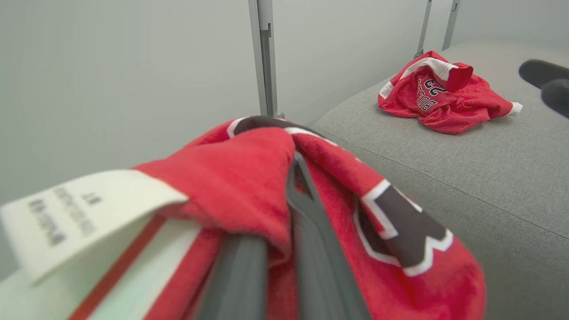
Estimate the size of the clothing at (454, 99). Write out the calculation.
True span ≈ 19.0 cm
Endpoints: (395, 75), (498, 117)
Span in pixels = √((498 − 395)² + (117 − 75)²) = 111 px
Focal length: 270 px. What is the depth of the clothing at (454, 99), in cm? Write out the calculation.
Depth = focal length × true span / span in pixels = 270 × 19.0 / 111 = 46.2 cm
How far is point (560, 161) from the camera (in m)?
0.37
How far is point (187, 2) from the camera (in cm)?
51.8
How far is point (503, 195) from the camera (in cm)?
34.9
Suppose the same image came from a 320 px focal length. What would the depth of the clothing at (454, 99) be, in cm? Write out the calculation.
Depth = focal length × true span / span in pixels = 320 × 19.0 / 111 = 54.8 cm
